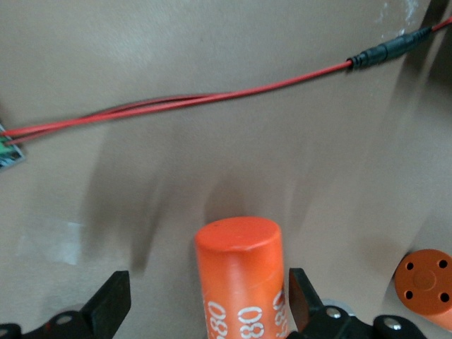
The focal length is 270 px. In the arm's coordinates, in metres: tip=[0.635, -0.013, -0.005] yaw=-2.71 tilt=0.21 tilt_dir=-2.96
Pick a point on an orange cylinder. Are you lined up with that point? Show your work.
Orange cylinder: pixel (239, 250)
Where the gripper would land: (211, 276)
Gap right in the image ~ 0.008 m
Gap up in the image ~ 0.032 m
Image right, in the arm's axes = (cos(yaw), sin(yaw)) = (cos(-2.71), sin(-2.71)) = (-0.908, -0.418)
Image up, in the arm's axes = (-sin(yaw), cos(yaw)) = (0.418, -0.908)
Move = gap right * image right + gap up * image up = 0.008 * (-0.908, -0.418) + 0.032 * (0.418, -0.908) = (0.006, -0.032) m
Goal = tip + move = (0.635, -0.013) + (0.006, -0.032) = (0.641, -0.045) m
Distance to move = sqrt(0.006**2 + (-0.032)**2) = 0.033 m
Lined up (within 0.02 m)? 0.033 >= 0.02, so no
